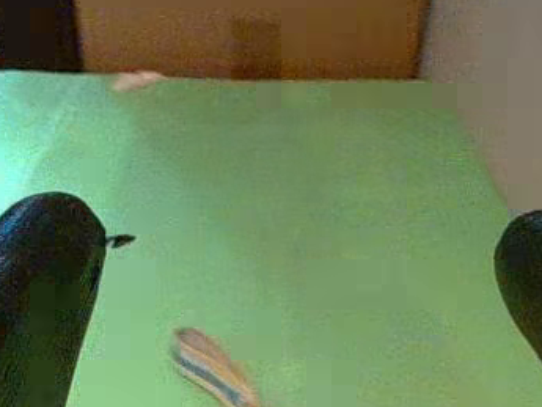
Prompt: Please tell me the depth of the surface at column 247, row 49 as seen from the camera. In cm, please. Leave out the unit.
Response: 58.9

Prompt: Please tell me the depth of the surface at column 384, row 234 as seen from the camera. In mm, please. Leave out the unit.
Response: 397

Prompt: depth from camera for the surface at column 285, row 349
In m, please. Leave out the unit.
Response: 0.311

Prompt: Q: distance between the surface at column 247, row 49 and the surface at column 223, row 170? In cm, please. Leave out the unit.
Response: 18.3

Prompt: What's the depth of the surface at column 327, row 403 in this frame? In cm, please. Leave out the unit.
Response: 28.7

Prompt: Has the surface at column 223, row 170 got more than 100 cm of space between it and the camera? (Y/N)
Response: N.

